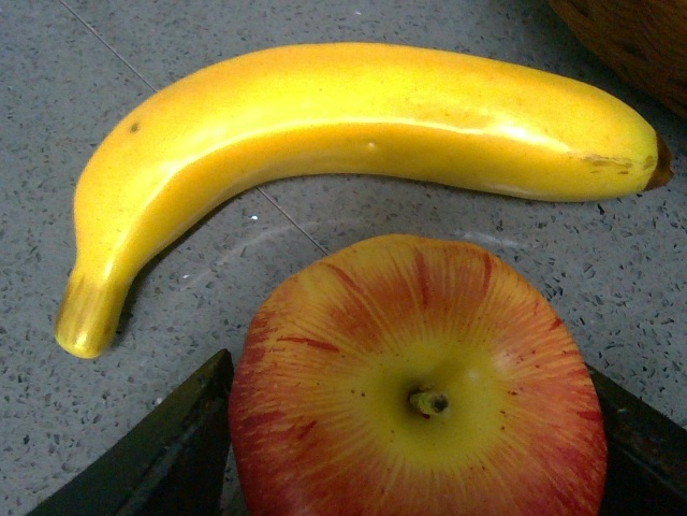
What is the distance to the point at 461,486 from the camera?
2.41 inches

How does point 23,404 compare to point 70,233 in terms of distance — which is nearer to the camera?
point 23,404

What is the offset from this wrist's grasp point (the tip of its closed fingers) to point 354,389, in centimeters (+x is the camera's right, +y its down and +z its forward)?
(-0.7, -0.2, -3.5)

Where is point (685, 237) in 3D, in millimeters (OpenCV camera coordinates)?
(114, -9, 141)

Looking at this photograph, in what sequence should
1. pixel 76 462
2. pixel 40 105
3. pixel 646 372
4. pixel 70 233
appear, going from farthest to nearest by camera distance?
pixel 40 105 → pixel 70 233 → pixel 646 372 → pixel 76 462

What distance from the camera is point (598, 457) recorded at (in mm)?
66

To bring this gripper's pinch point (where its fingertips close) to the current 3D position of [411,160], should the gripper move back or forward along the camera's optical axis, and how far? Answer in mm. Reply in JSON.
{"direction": "forward", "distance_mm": 32}

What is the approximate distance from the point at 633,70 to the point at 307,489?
173 millimetres

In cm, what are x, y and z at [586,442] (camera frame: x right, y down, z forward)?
(3.8, 2.8, 6.6)

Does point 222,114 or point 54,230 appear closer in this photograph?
point 222,114

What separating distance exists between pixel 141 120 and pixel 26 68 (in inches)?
4.48

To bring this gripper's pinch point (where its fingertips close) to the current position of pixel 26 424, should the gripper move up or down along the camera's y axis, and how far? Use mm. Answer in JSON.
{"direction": "down", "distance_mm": 28}

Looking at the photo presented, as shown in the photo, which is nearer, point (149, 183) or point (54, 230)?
point (149, 183)

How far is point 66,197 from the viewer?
0.164m

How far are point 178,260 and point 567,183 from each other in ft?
0.423

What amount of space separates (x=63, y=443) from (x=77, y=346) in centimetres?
3.2

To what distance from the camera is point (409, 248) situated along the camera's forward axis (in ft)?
0.250

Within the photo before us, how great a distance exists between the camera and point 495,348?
0.070m

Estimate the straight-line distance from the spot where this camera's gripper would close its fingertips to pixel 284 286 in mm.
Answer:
36

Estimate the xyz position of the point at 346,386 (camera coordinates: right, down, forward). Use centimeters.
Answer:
(0.0, 1.9, 6.6)

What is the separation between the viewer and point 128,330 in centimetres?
14.2

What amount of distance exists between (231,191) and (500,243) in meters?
0.092

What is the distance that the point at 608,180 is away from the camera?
0.125 m

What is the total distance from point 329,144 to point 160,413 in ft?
0.295

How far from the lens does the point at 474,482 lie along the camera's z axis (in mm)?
62

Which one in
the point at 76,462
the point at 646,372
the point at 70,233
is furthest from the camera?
the point at 70,233

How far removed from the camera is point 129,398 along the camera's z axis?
0.437ft
